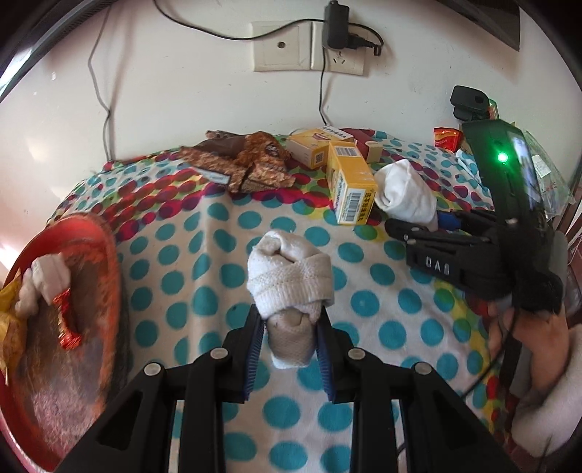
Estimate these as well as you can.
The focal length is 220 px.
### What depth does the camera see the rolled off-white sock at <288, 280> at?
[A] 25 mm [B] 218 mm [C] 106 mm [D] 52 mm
[C] 106 mm

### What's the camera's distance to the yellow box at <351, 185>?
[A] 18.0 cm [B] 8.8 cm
[A] 18.0 cm

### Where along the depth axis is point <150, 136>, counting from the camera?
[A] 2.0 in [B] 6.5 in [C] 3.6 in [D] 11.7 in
[D] 11.7 in

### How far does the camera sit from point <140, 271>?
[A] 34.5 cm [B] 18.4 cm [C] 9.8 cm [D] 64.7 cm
[B] 18.4 cm

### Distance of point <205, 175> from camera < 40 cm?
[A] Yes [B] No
[A] Yes

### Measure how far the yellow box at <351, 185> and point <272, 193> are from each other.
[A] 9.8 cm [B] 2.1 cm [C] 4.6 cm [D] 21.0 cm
[A] 9.8 cm

